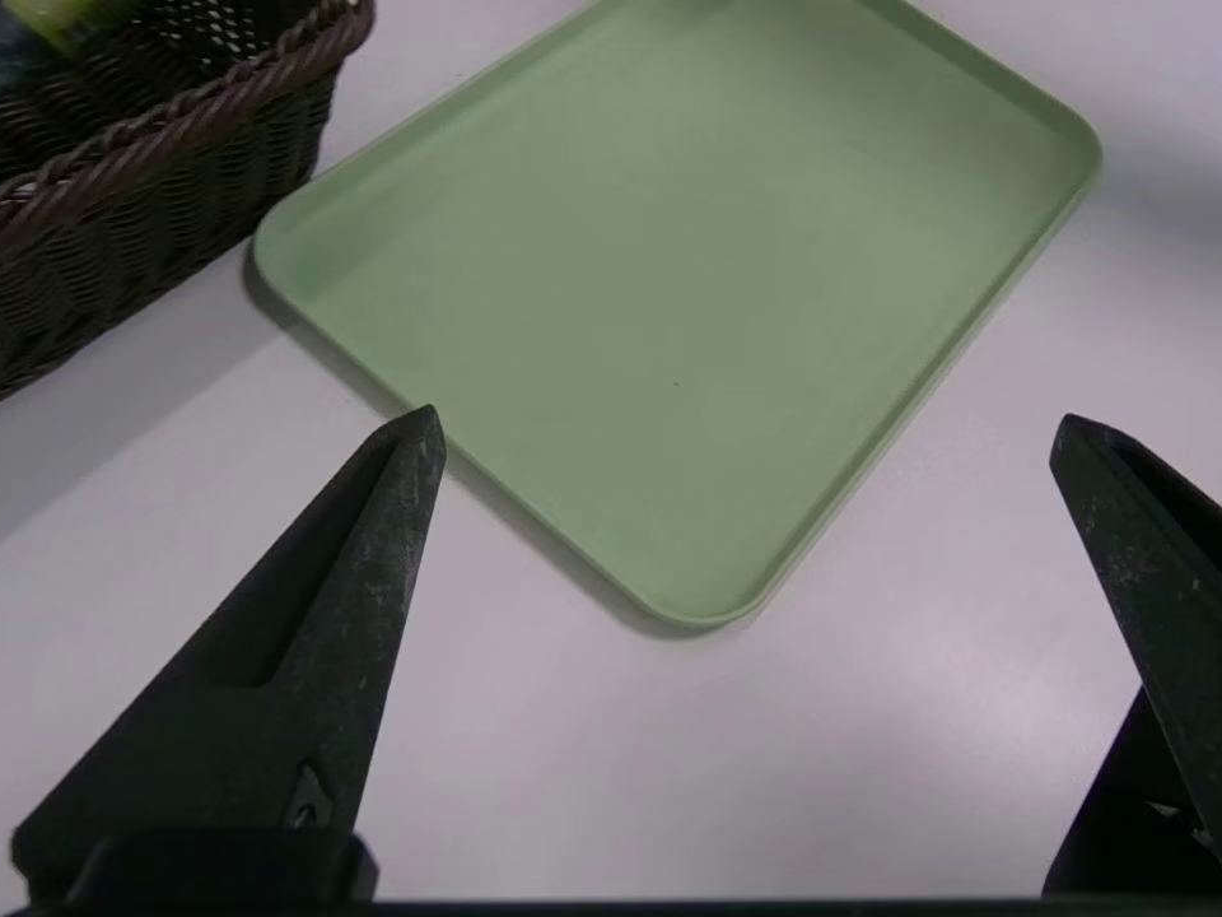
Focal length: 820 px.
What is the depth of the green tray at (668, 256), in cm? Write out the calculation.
Physical span ≈ 27.1 cm
Edges: (500, 63), (914, 405)
Span in the image = √((914 − 500)² + (405 − 63)²) = 537 px
Depth = focal length × physical span / span in the image = 820 × 27.1 / 537 = 41.4 cm
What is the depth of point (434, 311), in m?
0.357
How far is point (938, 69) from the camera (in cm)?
47.8
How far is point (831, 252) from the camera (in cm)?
40.4
